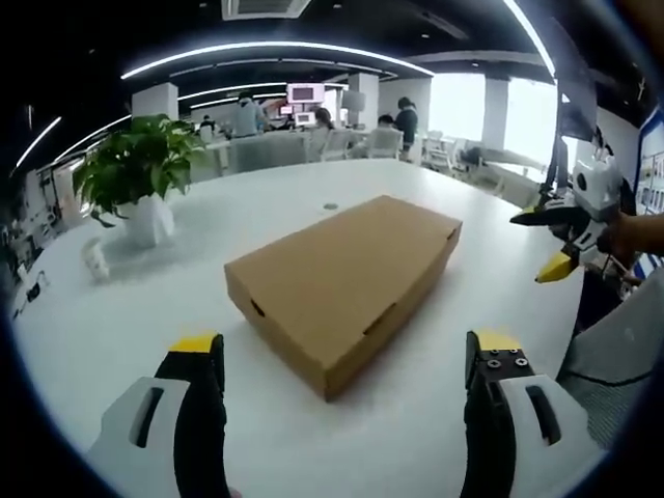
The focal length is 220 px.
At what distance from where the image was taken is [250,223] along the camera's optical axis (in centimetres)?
48.7

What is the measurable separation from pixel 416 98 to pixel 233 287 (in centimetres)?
655.7

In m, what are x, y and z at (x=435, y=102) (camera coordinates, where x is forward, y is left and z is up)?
(4.533, -2.443, 3.609)

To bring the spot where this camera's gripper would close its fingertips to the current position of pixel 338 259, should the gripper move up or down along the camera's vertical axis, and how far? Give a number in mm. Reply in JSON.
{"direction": "up", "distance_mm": 32}

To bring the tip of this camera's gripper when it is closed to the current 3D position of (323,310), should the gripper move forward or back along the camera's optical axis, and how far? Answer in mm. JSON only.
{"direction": "forward", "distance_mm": 41}

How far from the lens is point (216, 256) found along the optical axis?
1.213ft

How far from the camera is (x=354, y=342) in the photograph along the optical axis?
0.141 m

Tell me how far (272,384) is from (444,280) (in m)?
0.291

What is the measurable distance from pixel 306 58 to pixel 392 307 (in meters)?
6.058

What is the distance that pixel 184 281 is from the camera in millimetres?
303

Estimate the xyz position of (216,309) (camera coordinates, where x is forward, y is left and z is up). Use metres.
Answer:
(0.263, 0.176, -0.097)

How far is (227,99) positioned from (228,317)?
6991 mm

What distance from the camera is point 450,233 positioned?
273 millimetres

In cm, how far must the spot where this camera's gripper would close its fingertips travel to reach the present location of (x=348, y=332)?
2.9

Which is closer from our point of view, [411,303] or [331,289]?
[331,289]

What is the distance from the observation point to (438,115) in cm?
459.7

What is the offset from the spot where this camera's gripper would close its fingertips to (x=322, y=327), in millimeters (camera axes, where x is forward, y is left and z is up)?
(27, 11, -12)

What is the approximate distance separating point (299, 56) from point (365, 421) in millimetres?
6019

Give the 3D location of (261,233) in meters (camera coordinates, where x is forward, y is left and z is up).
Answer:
(0.445, 0.167, 0.015)

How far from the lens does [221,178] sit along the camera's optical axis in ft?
2.878

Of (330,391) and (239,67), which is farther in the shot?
(239,67)

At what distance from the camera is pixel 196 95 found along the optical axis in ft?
13.905

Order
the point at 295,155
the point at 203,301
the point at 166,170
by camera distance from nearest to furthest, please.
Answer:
1. the point at 203,301
2. the point at 166,170
3. the point at 295,155

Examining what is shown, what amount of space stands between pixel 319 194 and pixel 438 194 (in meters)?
0.403

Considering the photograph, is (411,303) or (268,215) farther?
(268,215)

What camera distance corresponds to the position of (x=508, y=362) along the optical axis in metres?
0.061

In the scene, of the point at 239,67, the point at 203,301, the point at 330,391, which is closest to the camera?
the point at 330,391
